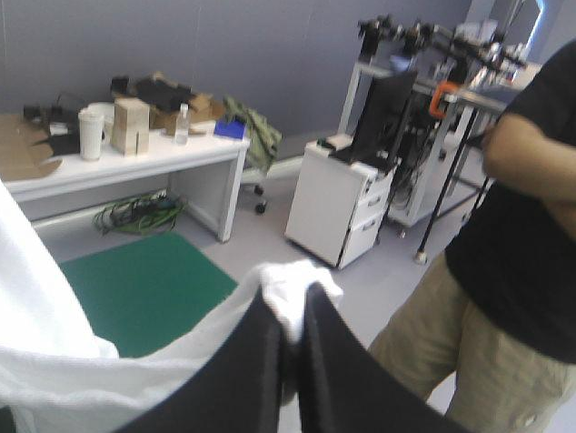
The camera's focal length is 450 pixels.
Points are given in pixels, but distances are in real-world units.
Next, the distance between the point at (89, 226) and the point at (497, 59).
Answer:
2.76 m
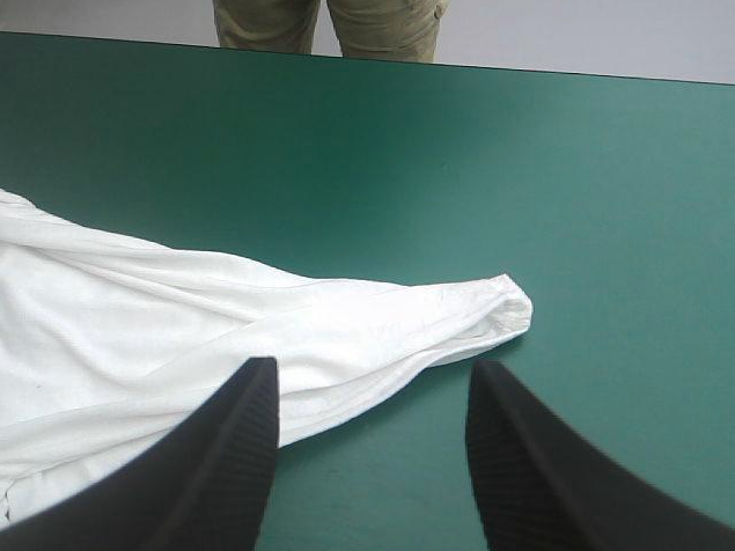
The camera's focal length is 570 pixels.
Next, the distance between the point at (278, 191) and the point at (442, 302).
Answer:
0.19 m
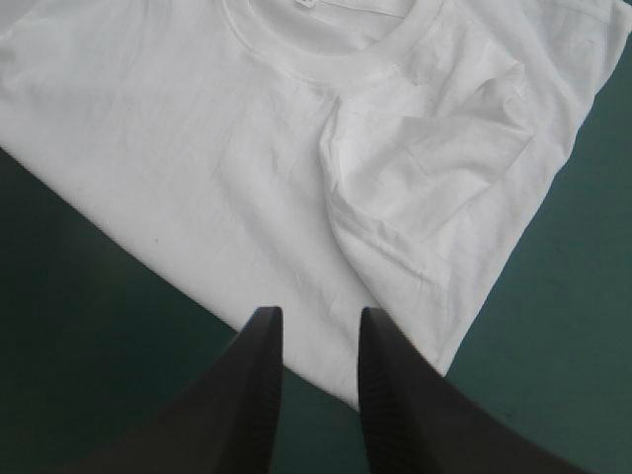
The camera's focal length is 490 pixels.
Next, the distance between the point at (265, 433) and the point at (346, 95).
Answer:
0.29 m
